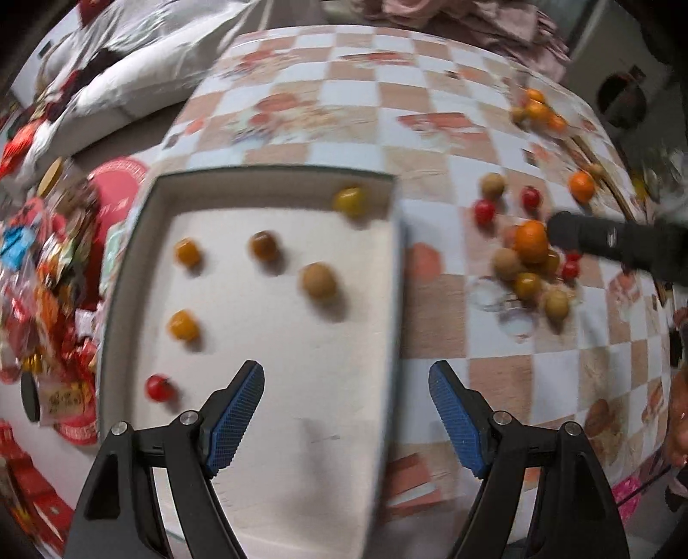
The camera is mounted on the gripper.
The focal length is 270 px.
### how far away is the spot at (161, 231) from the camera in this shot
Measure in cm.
19.5cm

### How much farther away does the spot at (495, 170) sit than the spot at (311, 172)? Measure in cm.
4.3cm

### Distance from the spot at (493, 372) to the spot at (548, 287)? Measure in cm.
9.9cm

